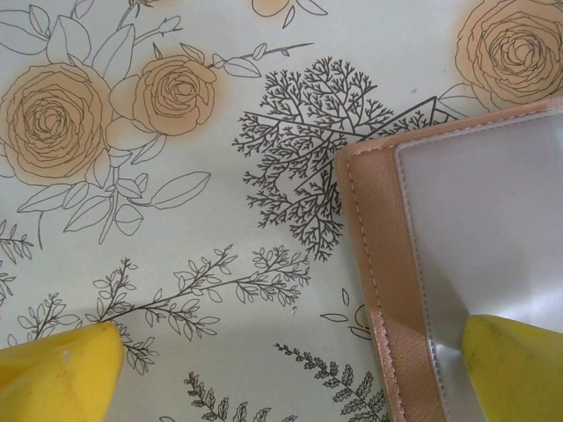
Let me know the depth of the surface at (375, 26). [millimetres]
approx. 104mm
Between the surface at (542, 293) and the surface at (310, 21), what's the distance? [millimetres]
approx. 104mm
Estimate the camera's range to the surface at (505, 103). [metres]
approx. 0.100m
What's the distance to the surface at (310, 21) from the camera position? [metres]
approx. 0.106m
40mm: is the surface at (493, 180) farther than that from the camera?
yes
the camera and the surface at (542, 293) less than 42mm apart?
no
